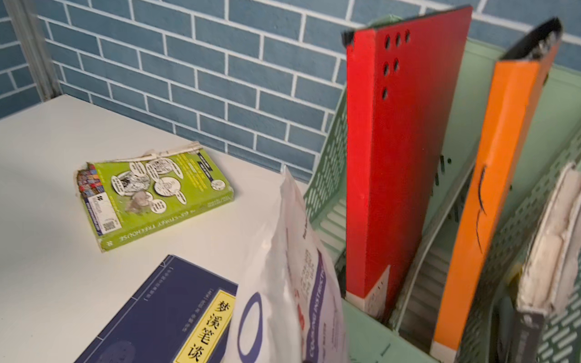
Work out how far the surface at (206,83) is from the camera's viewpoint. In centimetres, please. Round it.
The camera is 58 centimetres from the surface at (206,83).
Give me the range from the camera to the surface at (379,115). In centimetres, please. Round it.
That's 22 centimetres.
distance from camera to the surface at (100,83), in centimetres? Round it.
That's 67 centimetres.
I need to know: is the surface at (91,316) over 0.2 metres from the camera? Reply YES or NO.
YES.
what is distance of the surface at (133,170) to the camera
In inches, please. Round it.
It's roughly 19 inches from the lens.
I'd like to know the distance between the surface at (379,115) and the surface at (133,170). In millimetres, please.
It's about 400 millimetres.
